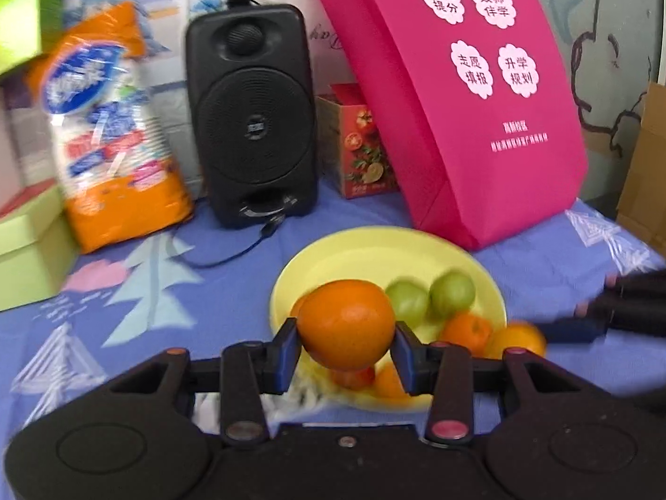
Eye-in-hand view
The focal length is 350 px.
Question: the big orange at 345,324 how wide
Use inches. Digits only.
Answer: 1.5

Question: Need the farther of the yellow plate at 366,248 and the big orange at 345,324 from the camera.
Answer: yellow plate

